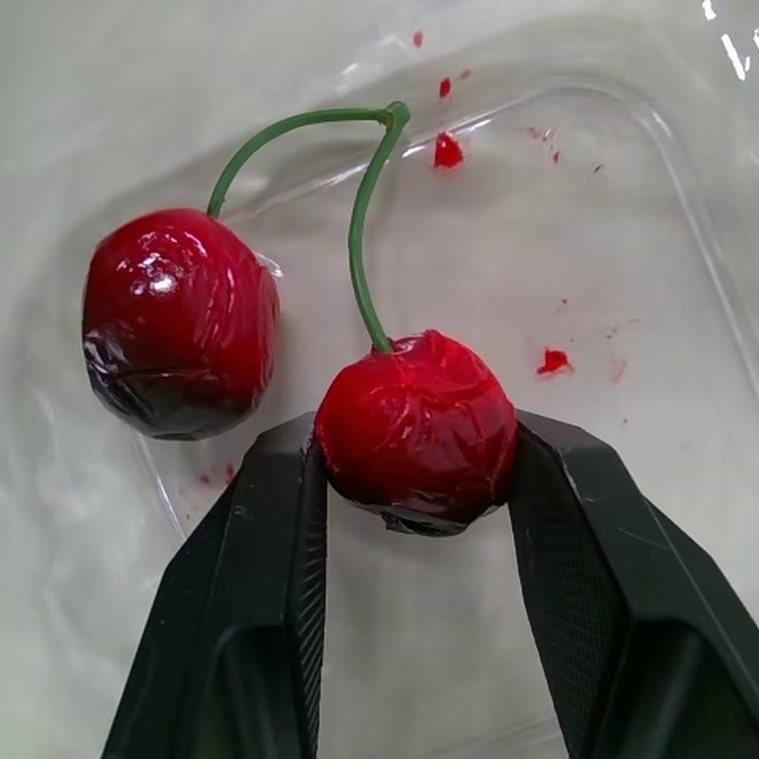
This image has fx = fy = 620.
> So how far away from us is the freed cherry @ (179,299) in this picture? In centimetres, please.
8.3 cm
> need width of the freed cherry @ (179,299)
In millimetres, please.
27 mm
